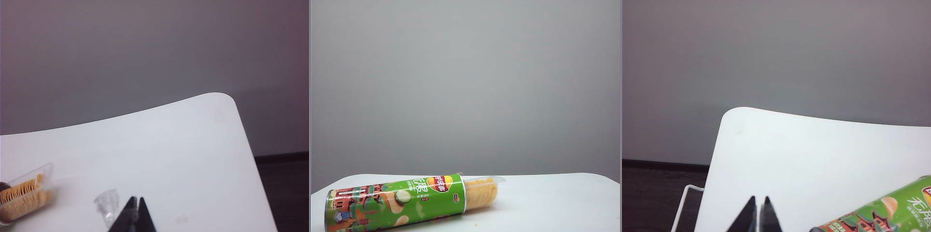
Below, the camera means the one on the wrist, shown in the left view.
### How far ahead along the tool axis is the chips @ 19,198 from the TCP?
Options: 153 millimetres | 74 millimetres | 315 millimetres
153 millimetres

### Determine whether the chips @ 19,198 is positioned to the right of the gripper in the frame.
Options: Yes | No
No

